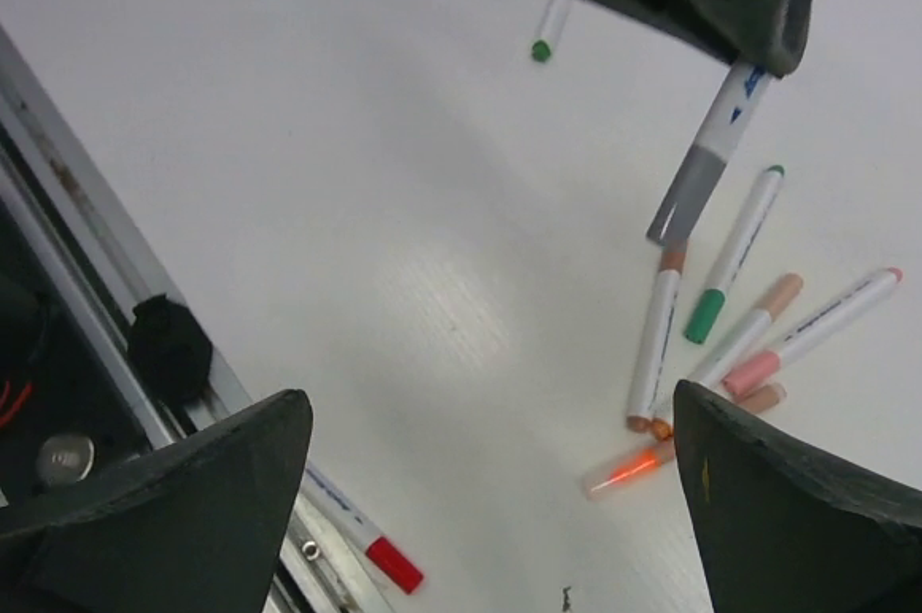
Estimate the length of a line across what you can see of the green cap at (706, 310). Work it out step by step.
Physical size ≈ 3.3 cm
Endpoints: (691, 341), (717, 290)
Size in pixels = √((717 − 691)² + (341 − 290)²) = 57 px
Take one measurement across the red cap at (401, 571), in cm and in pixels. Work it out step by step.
Physical size ≈ 3.1 cm
Endpoints: (373, 543), (417, 587)
Size in pixels = √((417 − 373)² + (587 − 543)²) = 62 px
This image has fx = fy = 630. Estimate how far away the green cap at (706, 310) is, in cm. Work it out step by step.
Depth = focal length × physical size / size in pixels = 630 × 3.3 / 57 = 36.5 cm
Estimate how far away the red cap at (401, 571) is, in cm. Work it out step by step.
Depth = focal length × physical size / size in pixels = 630 × 3.1 / 62 = 31.5 cm
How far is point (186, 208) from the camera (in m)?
0.377
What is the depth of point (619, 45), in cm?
41.1
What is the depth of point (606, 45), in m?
0.411
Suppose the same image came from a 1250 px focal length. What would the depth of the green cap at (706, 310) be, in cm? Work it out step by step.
Depth = focal length × physical size / size in pixels = 1250 × 3.3 / 57 = 72.4 cm
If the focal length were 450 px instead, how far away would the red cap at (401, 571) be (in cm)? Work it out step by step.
Depth = focal length × physical size / size in pixels = 450 × 3.1 / 62 = 22.5 cm
